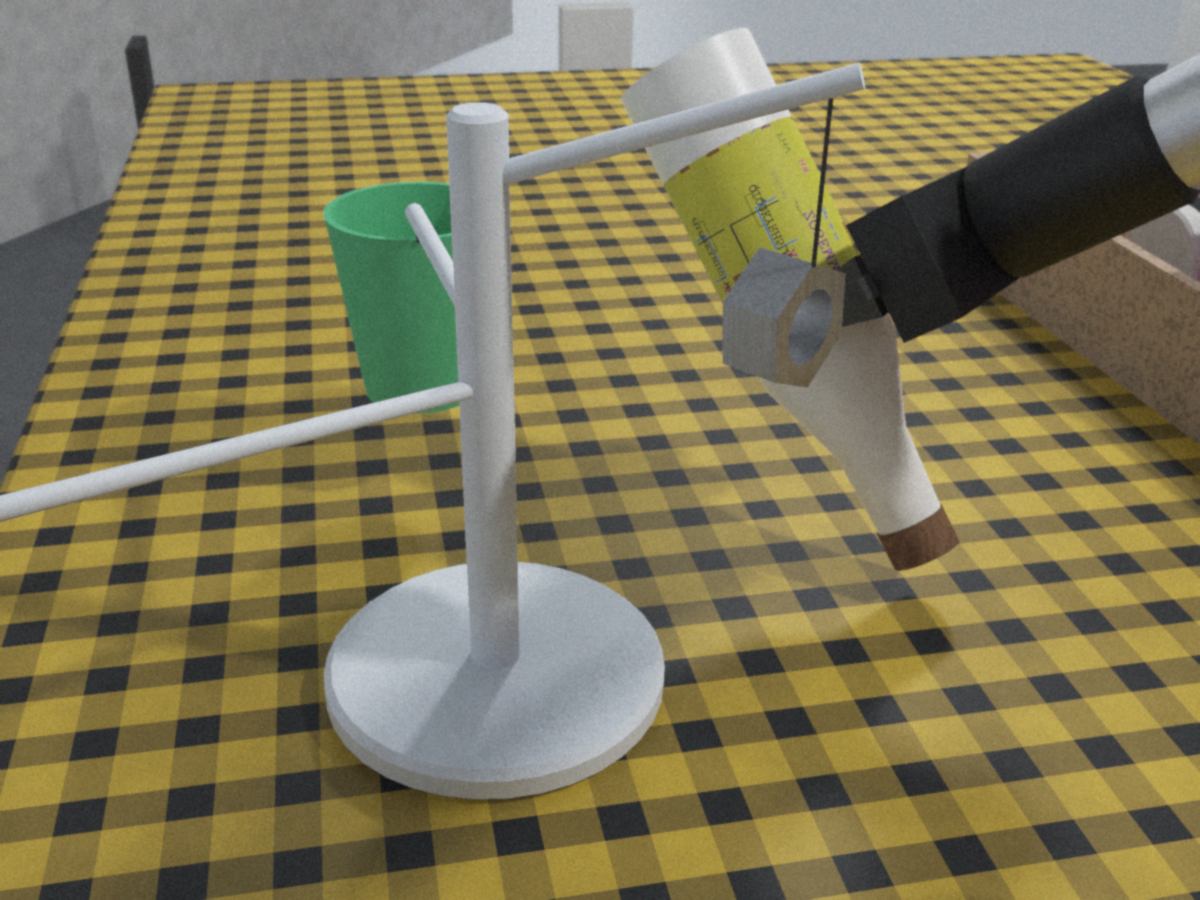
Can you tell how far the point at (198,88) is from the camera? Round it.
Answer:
Approx. 129 cm
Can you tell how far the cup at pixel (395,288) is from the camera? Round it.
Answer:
Approx. 54 cm
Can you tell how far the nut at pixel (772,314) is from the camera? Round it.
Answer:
Approx. 39 cm
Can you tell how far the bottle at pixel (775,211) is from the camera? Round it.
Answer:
Approx. 51 cm
